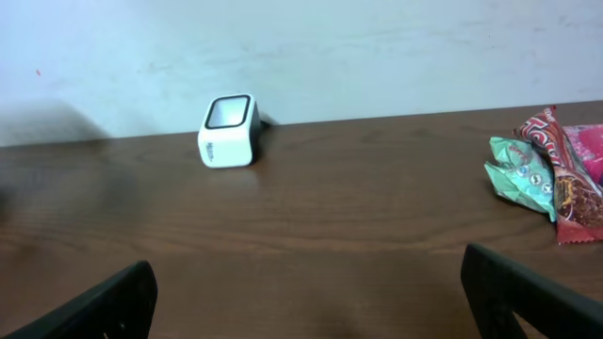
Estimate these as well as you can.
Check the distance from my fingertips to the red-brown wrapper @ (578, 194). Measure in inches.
about 12.8 inches
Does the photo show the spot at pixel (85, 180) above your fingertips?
yes
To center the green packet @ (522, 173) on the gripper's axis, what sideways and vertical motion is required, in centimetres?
right by 23.9 centimetres / down by 6.9 centimetres
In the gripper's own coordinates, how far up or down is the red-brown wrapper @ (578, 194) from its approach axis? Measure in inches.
down by 2.7 inches
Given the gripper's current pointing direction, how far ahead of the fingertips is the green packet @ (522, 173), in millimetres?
about 224 millimetres
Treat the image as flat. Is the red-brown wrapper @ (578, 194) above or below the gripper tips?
above
